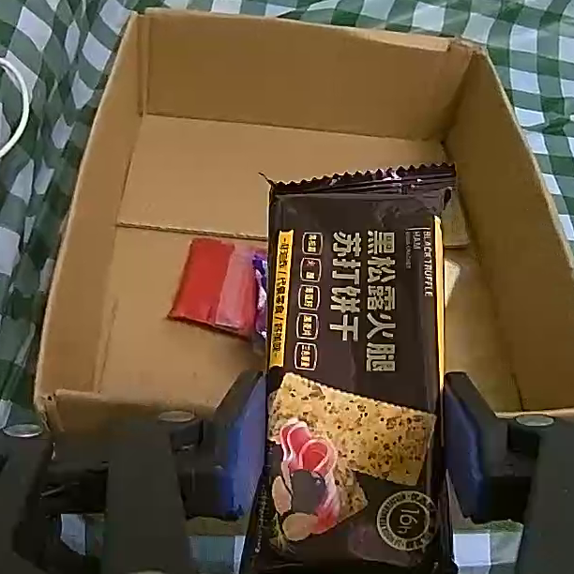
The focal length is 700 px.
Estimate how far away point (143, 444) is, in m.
0.09
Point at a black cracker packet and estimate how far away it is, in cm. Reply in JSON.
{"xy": [354, 469], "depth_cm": 13.4}
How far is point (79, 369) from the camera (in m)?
0.34
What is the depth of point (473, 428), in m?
0.11
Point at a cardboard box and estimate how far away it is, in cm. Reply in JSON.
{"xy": [214, 105], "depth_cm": 56.5}
